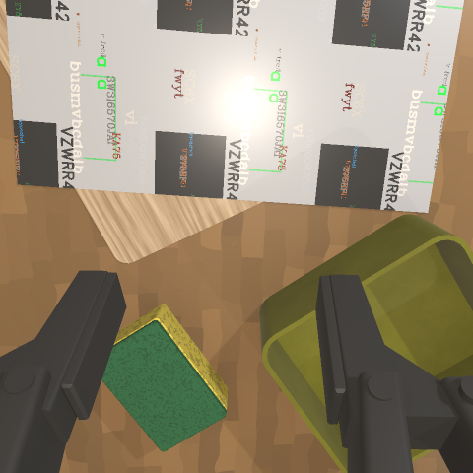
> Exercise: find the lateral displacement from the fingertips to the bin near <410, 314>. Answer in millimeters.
Right 123 millimeters.
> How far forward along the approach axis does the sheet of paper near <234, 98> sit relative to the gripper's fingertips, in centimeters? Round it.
22 centimeters.
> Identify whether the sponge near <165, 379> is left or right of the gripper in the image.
Left.
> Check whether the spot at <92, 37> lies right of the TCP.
No.
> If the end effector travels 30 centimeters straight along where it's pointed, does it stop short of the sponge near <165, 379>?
No.
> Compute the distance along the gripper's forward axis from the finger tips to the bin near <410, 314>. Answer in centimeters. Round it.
16 centimeters.
